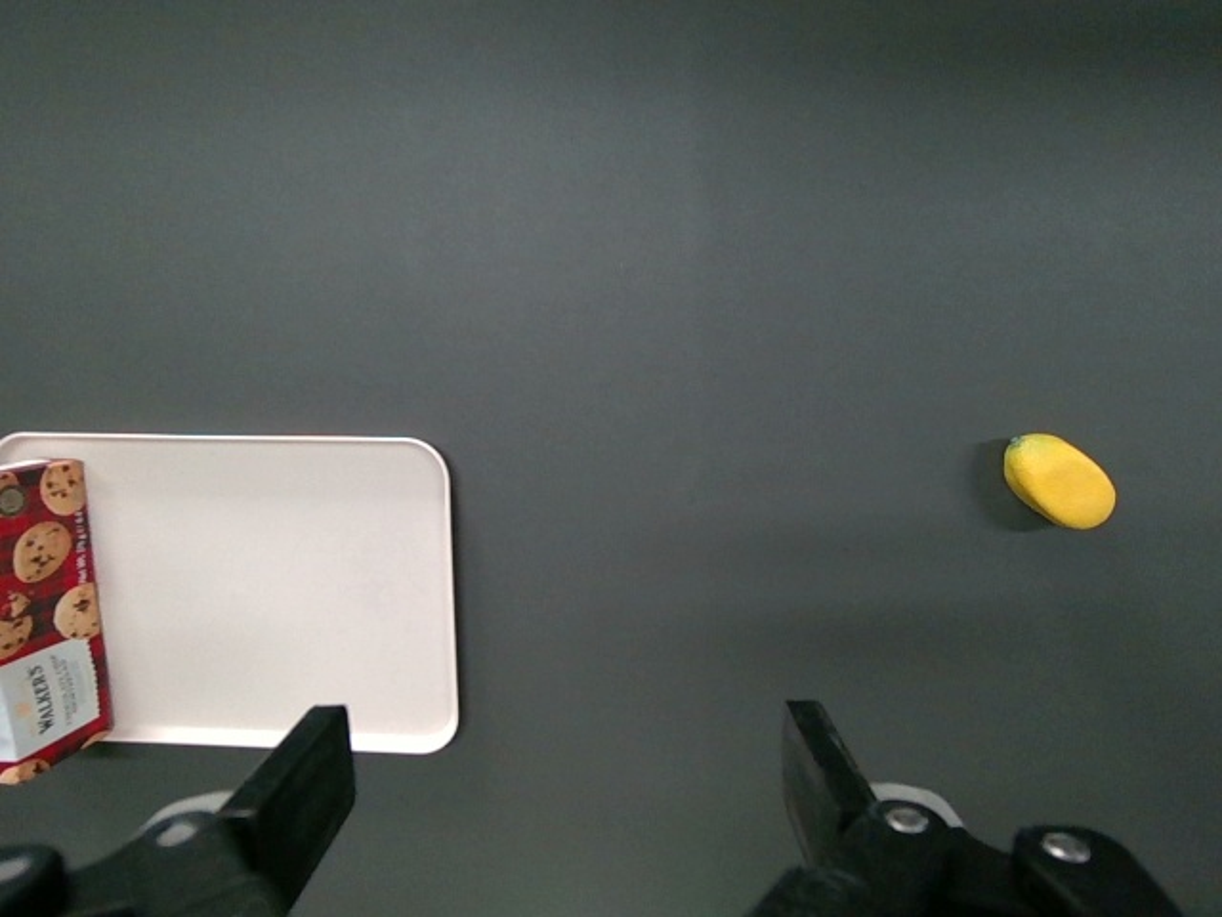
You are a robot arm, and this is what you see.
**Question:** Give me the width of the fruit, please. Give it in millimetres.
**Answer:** 50 mm

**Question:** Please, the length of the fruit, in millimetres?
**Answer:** 81 mm

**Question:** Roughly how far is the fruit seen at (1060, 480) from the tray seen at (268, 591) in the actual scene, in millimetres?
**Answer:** 611 mm

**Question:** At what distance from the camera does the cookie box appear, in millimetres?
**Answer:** 580 mm

